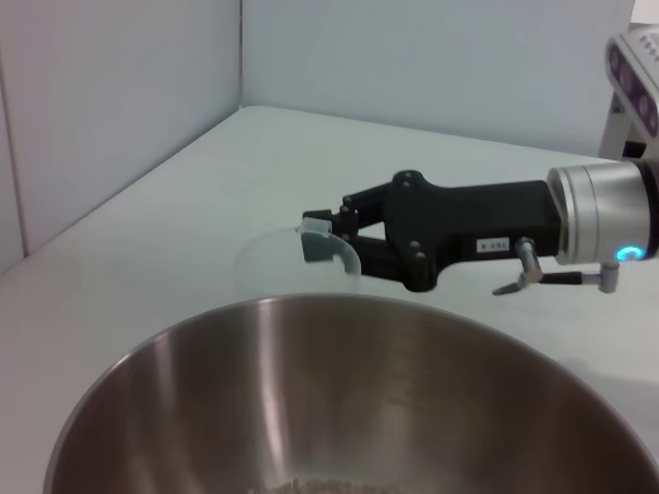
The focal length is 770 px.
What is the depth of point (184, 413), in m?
0.36
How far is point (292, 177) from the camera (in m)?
0.72
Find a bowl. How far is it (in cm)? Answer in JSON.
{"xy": [263, 394], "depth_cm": 38.1}
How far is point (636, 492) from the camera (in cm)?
29.4
